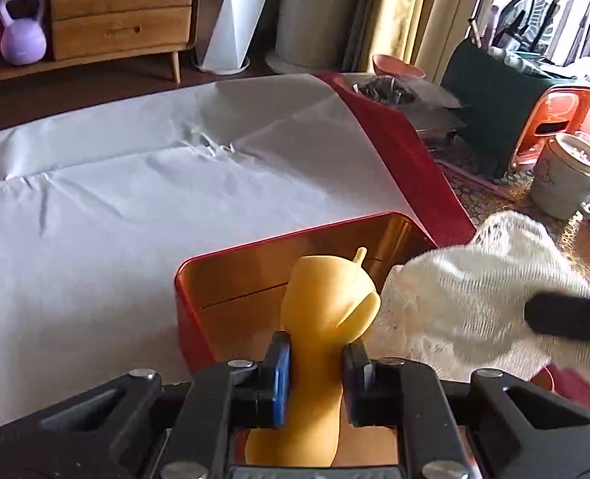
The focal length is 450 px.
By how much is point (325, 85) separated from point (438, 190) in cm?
17.7

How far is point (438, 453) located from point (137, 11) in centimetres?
158.1

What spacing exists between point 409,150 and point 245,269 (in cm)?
22.7

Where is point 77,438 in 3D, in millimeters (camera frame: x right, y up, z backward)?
(-38, -34, -65)

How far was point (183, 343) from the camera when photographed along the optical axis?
277 millimetres

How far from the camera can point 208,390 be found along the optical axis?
0.279ft

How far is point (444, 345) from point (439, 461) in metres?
0.107

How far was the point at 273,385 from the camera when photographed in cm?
9.7

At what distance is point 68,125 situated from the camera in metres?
0.456

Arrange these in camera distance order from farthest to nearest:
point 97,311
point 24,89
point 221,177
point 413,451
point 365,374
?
point 24,89
point 221,177
point 97,311
point 365,374
point 413,451

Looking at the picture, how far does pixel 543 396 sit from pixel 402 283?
0.099 m

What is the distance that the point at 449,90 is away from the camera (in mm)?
513

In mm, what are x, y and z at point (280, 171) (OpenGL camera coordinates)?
(-15, 69, -447)

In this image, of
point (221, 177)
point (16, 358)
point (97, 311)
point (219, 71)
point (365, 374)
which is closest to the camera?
point (365, 374)

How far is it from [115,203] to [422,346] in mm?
309

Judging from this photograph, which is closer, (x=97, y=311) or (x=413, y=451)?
(x=413, y=451)

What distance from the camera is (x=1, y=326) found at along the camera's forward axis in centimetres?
26.9

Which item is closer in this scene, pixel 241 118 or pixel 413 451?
pixel 413 451

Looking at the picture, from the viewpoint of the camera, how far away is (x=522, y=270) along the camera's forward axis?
15.7cm

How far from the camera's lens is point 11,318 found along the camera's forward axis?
277 mm

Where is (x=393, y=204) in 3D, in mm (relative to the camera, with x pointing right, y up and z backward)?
(95, 34, -426)

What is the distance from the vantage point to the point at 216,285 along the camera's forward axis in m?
0.292

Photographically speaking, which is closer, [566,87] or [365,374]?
[365,374]
